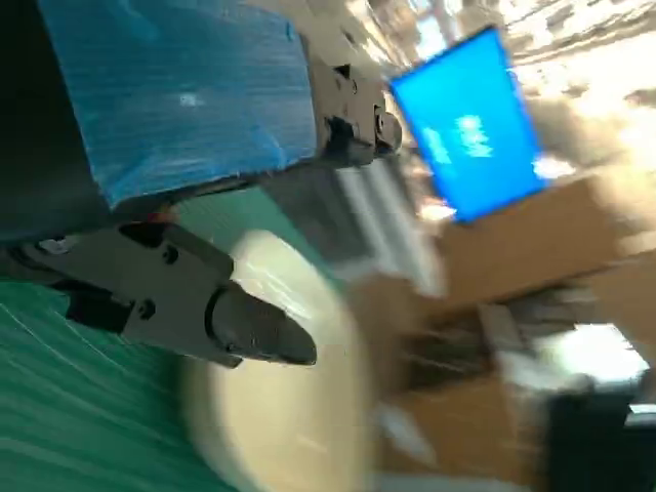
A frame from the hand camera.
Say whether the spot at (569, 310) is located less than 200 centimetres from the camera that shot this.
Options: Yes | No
No
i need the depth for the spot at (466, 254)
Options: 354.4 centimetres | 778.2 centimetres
354.4 centimetres
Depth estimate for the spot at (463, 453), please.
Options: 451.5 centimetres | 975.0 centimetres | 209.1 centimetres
209.1 centimetres
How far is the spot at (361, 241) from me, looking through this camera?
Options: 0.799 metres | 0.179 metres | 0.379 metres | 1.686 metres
1.686 metres
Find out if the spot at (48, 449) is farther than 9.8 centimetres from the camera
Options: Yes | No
Yes
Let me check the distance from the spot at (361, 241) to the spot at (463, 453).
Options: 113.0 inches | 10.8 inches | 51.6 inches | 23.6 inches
51.6 inches
